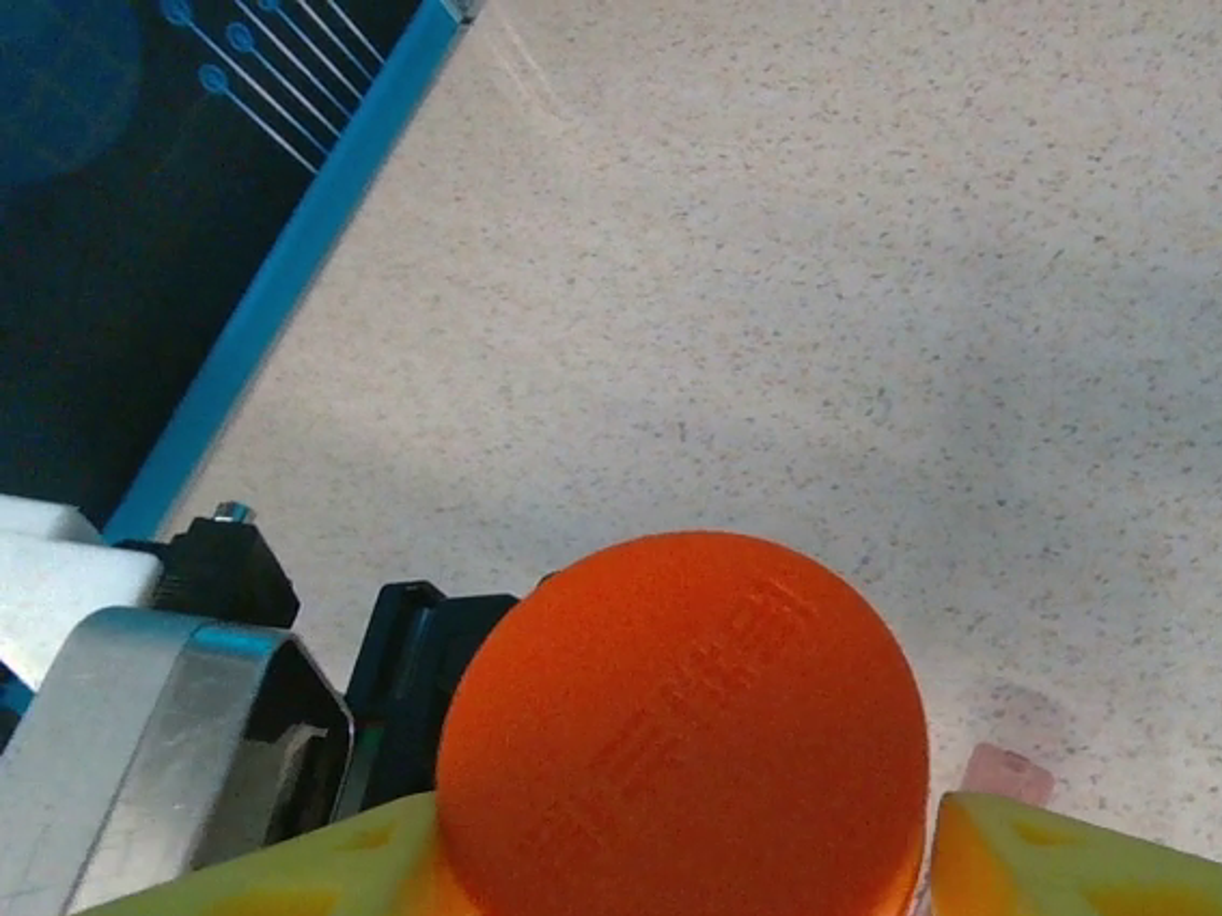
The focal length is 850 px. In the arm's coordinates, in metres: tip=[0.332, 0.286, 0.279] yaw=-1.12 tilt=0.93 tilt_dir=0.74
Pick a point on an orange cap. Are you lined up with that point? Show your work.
Orange cap: pixel (682, 774)
Spot straight below the gripper: (705, 839)
Gap right in the image ≈ 0.003 m
Gap up in the image ≈ 0.005 m
Image right, in the arm's axes = (cos(yaw), sin(yaw)) = (cos(-1.12), sin(-1.12)) = (0.436, -0.900)
Image up, in the arm's axes = (-sin(yaw), cos(yaw)) = (0.900, 0.436)
Move = gap right · image right + gap up · image up = 0.003 · (0.436, -0.900) + 0.005 · (0.900, 0.436) = (0.006, -0.001) m
New position = tip + move = (0.332, 0.286) + (0.006, -0.001) = (0.338, 0.285) m
Distance to move = √(0.006² + (-0.001)²) = 0.006 m
Lined up (within 0.02 m)? 0.006 < 0.02, so yes
